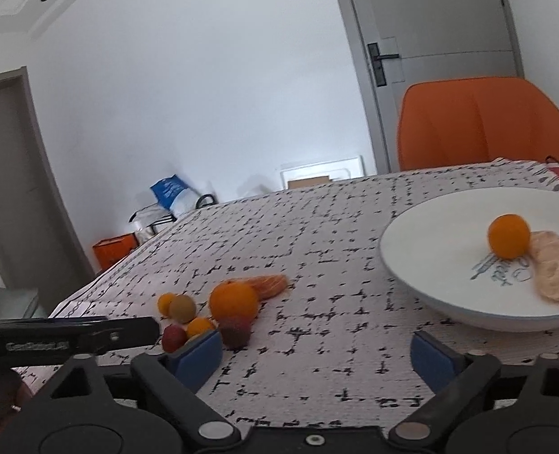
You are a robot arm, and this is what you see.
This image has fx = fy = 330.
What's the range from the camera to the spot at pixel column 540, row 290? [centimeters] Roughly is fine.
Approx. 17 centimeters
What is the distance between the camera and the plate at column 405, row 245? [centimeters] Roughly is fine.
Approx. 25 centimeters
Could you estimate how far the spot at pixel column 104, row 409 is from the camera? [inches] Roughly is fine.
Approx. 2 inches
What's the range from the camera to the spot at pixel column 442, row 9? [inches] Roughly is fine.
Approx. 50 inches
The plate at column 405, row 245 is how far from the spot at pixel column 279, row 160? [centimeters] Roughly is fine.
Approx. 168 centimeters
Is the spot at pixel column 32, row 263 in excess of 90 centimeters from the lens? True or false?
True
